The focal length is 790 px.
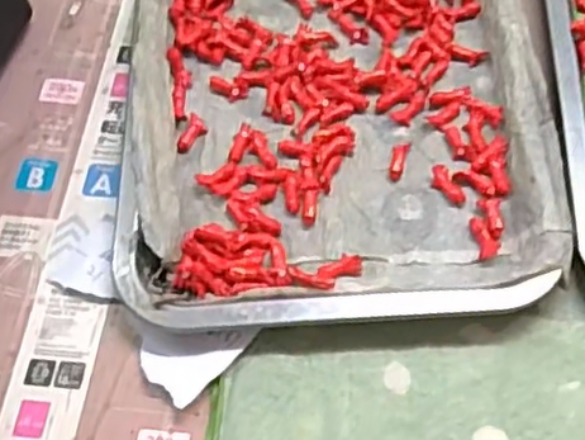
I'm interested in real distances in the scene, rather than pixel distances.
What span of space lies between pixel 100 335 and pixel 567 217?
22.7 cm

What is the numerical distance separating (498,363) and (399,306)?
0.170ft

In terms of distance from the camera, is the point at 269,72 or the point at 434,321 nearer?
the point at 434,321

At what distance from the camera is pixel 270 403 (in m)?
0.353

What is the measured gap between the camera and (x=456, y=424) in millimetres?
341

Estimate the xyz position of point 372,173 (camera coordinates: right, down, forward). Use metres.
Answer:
(0.042, -0.024, 0.407)

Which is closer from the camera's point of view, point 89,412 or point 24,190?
point 89,412

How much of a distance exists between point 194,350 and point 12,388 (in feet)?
0.281

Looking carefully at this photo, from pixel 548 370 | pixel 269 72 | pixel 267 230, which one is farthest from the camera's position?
pixel 269 72

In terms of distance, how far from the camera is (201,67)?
0.449 meters

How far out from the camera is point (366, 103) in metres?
0.426

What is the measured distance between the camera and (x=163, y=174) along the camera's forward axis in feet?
1.323

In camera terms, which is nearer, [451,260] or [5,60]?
[451,260]

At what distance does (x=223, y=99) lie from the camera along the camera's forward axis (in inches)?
17.33

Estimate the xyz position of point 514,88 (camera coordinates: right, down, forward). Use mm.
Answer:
(114, -67, 404)

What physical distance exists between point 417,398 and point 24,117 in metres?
0.263

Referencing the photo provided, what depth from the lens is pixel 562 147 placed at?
1.264ft

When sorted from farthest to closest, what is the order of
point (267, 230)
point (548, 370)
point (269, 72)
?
1. point (269, 72)
2. point (267, 230)
3. point (548, 370)

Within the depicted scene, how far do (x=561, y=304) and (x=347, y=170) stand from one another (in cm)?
12.5

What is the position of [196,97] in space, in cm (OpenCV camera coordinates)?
(-5.2, -6.7, 44.0)

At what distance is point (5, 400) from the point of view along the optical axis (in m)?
0.367

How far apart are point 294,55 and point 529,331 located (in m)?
0.198

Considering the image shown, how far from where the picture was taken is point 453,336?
1.200ft
